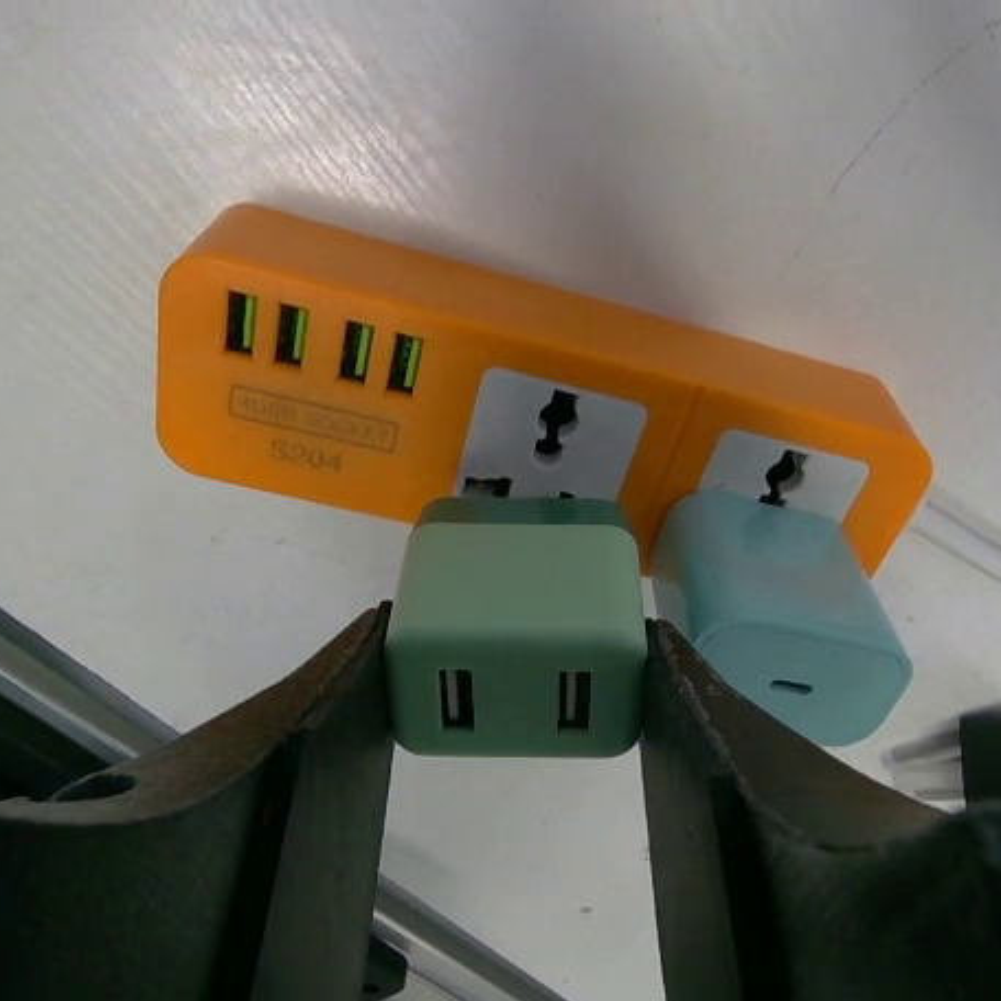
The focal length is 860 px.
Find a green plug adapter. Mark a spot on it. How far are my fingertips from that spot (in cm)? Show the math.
Where the fingertips would meet: at (524, 634), depth ≈ 14.9 cm
Green plug adapter: at (514, 635), depth ≈ 12.7 cm
Ahead = object depth - fingertip depth = 12.7 - 14.9 = -2.2 cm
Right of the fingertips ≈ -0.1 cm
Down from the fingertips ≈ -0.2 cm
Straight-line distance = √(ahead² + right² + down²) = √((-2.2)² + (-0.1)² + (-0.2)²) = 2.2 cm
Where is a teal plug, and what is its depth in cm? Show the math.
Location: (765, 582)
Edge pixels: (679, 501), (889, 710)
Size in pixels = √((889 - 679)² + (710 - 501)²) = 296 px
Physical size ≈ 5.7 cm
Distance from the camera = focal length × physical size / size in pixels = 860 × 5.7 / 296 = 16.6 cm
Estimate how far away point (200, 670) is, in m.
0.250
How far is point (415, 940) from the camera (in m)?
0.330
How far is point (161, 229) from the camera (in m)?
0.180
